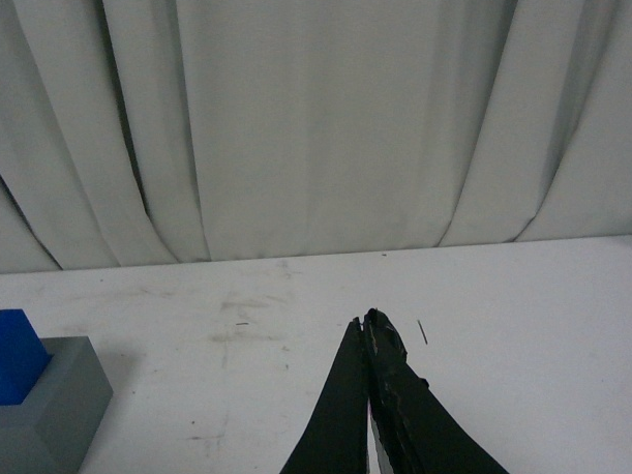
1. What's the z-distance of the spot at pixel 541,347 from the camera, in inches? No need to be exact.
Around 18 in.
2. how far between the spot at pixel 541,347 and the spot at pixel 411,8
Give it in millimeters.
Around 380 mm.
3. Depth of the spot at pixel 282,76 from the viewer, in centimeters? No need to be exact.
Around 44 cm.
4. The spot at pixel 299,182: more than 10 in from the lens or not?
Yes.
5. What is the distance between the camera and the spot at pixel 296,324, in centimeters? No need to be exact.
Around 48 cm.
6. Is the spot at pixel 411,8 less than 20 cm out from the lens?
No.
